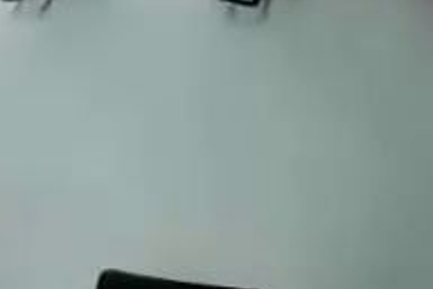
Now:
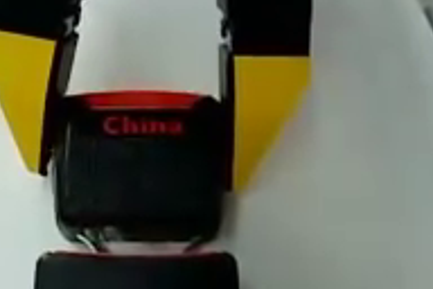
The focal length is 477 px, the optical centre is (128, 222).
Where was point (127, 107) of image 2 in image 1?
moved
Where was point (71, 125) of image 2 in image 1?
moved
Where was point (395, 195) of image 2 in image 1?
[425, 260]
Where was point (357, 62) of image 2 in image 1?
[408, 134]
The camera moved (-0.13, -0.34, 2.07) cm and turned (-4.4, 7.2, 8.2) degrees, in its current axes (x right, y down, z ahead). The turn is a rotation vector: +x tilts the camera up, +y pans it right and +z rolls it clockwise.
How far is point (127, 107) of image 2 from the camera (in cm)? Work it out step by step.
In image 1: it moved, so can't triangulate
Depth by eye ≈ 14.0 cm
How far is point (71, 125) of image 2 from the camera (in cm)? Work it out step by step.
In image 1: it moved, so can't triangulate
Depth by eye ≈ 14.0 cm
